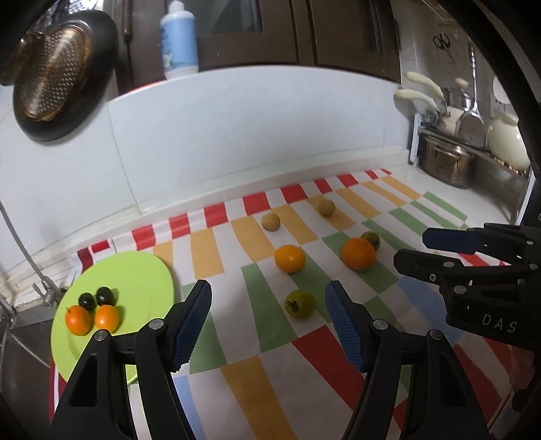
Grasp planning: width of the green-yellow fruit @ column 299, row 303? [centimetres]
2.9 cm
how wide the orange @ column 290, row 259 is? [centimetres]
Probably around 3.4 cm.
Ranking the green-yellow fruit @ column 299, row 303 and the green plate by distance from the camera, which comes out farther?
It would be the green plate.
